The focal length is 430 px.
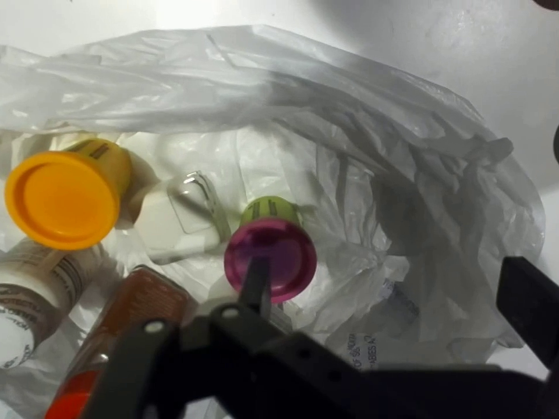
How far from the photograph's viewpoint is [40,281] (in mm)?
225

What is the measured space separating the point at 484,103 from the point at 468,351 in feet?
0.494

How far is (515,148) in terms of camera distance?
0.885 feet

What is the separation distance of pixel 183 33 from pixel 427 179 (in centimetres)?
15.1

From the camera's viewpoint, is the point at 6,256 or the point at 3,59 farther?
the point at 6,256

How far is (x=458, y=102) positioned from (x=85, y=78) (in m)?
0.202

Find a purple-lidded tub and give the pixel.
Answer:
[272, 259]

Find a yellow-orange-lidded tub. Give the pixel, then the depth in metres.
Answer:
[66, 198], 0.219 metres

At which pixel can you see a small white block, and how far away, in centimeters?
(179, 217), 24.9 centimeters

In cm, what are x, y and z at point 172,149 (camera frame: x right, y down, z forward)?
(-6.4, -3.6, 26.0)

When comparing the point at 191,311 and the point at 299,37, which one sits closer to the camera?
the point at 299,37

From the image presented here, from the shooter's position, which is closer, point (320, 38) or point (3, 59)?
point (3, 59)

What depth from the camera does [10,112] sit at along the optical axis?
0.204 m

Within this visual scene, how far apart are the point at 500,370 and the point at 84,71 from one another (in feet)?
0.655

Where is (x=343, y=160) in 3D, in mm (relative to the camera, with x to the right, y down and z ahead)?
(39, -30, 261)

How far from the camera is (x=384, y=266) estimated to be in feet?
0.922

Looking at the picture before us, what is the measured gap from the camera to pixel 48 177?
215mm

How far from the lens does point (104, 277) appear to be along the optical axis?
0.941 ft

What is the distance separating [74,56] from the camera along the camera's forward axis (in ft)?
0.666

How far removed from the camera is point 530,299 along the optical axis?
132 millimetres
